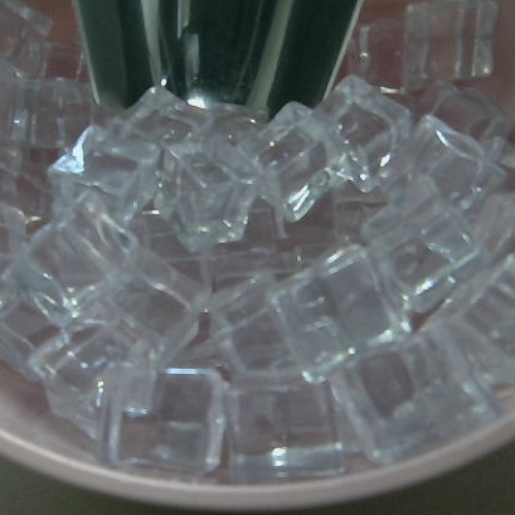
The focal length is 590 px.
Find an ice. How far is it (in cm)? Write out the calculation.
Pixel: (448, 30)
Opposite edges: (406, 43), (491, 43)
Apparent size = 491 - 406 = 85 px
True size ≈ 2.9 cm
Depth = focal length · true size / apparent size = 590 · 2.9 / 85 = 20.1 cm
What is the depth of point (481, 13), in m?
0.196
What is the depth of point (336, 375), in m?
0.162
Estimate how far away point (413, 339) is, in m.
0.164
